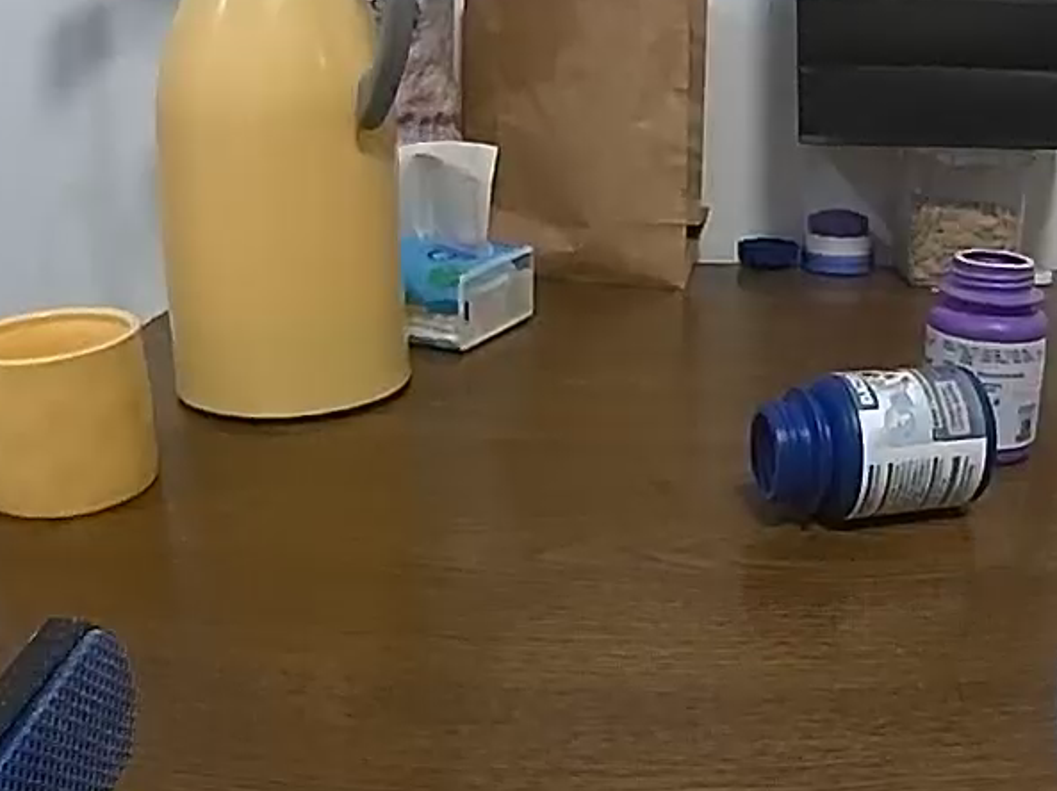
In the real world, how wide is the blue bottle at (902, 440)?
Somewhere near 6.2cm.
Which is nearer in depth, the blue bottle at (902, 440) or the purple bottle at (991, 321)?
It's the blue bottle.
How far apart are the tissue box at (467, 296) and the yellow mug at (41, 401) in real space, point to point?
My estimate is 31.8cm.
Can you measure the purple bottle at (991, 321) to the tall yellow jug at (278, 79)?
It's about 37.5cm.
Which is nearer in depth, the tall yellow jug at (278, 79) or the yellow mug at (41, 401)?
The yellow mug, by the look of it.
